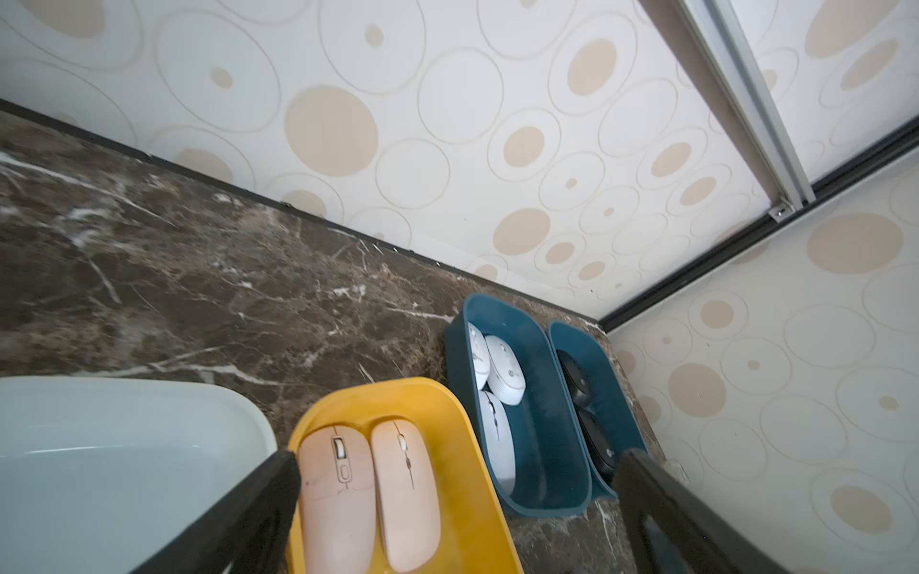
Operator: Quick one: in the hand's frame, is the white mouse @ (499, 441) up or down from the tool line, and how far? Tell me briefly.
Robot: It's 8.9 inches down in the gripper's frame.
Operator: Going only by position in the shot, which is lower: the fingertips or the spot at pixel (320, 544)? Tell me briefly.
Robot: In the shot, the spot at pixel (320, 544) appears lower than the fingertips.
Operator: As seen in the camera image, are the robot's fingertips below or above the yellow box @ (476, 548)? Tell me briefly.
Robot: The robot's fingertips appear above the yellow box @ (476, 548) in the camera image.
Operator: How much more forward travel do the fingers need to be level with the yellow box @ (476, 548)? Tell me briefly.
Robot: It's 3.7 inches.
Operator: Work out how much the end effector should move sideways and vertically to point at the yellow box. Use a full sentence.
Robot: Move 0.7 inches right and 9.3 inches down to align with the yellow box.
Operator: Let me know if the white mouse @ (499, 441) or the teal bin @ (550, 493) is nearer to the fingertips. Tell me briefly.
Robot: Looks like the white mouse.
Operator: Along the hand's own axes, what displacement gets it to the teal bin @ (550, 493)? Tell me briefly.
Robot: You'd move 4.5 inches right, 11.6 inches down and 7.0 inches forward.
